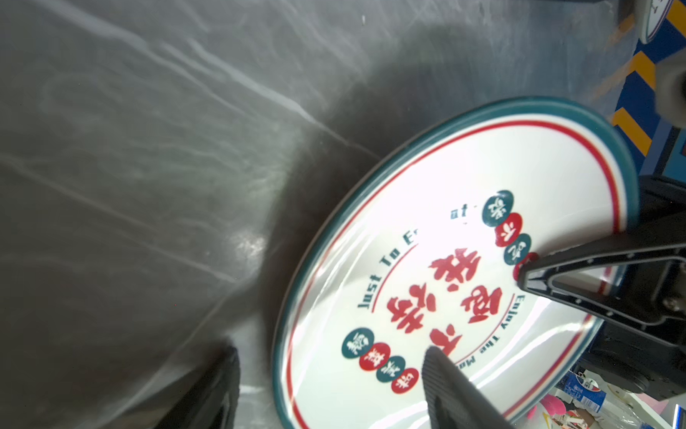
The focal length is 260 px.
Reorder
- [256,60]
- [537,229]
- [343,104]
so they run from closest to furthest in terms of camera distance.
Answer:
[256,60] → [343,104] → [537,229]

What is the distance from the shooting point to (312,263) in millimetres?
93

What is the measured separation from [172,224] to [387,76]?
92 mm

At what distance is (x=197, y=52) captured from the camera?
63mm

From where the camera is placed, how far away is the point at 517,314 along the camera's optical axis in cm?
18.8

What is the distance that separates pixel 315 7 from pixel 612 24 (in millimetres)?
391

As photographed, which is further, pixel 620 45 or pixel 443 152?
pixel 620 45

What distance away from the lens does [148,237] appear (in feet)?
0.223

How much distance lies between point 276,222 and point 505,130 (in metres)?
0.103

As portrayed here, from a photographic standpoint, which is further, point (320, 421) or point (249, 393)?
point (320, 421)

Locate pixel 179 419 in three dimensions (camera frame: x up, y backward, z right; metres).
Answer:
(-0.046, -0.061, -0.040)

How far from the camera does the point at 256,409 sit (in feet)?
0.363

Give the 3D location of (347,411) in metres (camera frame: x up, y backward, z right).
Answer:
(-0.098, -0.137, 0.002)

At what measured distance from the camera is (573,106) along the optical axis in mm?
120

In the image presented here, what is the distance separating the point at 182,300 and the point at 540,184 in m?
0.170

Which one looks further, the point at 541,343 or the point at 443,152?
the point at 541,343

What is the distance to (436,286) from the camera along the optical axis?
0.145 m

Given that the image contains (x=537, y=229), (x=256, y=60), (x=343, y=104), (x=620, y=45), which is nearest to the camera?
(x=256, y=60)

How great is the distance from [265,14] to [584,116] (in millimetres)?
145

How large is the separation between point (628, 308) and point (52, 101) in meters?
0.265

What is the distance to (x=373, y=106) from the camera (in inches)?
4.13

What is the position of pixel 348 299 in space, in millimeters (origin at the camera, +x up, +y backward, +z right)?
(-35, -114, 2)

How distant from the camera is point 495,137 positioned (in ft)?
0.373
